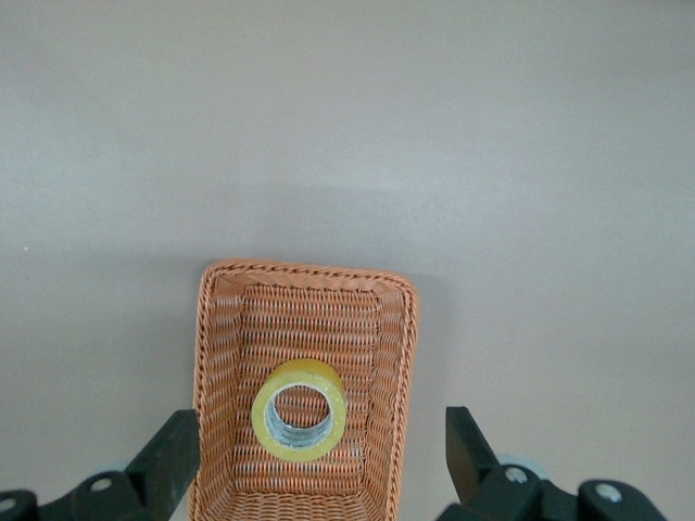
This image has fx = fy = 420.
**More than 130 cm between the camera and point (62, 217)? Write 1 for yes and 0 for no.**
0

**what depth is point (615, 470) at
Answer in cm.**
About 54.5 cm from the camera.

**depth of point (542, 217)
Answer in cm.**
51.7 cm from the camera.

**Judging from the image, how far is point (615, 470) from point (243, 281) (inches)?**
Best guess: 21.2 in.

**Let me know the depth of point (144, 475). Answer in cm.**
Looks like 11.3 cm.

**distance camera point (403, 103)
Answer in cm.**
The depth is 50.4 cm.

